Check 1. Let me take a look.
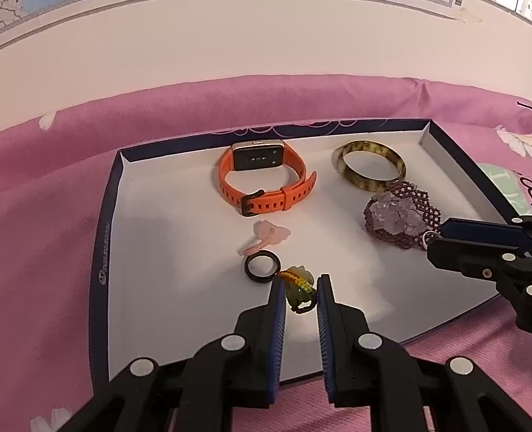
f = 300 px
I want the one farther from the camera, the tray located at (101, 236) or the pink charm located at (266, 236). The pink charm
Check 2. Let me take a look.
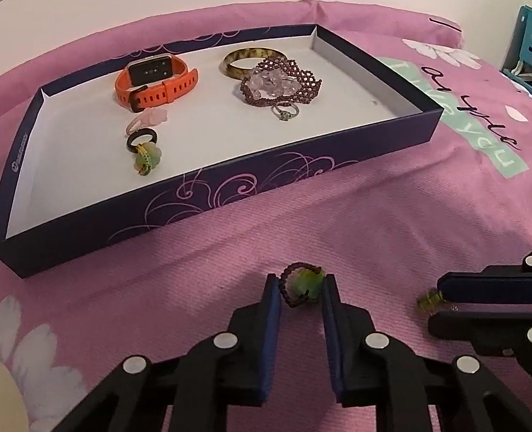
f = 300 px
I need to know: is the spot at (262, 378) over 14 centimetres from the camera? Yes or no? No
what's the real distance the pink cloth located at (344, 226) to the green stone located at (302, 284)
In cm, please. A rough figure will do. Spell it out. Five centimetres
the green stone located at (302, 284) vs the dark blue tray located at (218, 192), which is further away The dark blue tray
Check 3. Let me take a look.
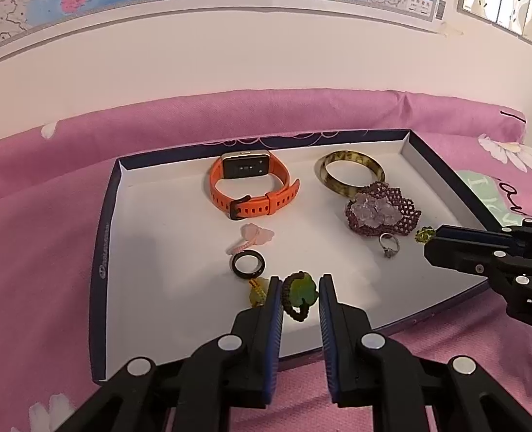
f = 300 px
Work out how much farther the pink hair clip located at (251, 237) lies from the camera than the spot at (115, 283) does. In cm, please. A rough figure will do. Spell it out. Three centimetres
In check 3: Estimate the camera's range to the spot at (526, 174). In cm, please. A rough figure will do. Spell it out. Thirty centimetres
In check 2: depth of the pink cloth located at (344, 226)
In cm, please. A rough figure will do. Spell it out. Fifteen centimetres
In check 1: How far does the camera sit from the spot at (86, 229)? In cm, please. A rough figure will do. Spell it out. Twenty centimetres
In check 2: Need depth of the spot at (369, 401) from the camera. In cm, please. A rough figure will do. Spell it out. Six centimetres
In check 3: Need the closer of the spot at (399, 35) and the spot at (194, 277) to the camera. The spot at (194, 277)
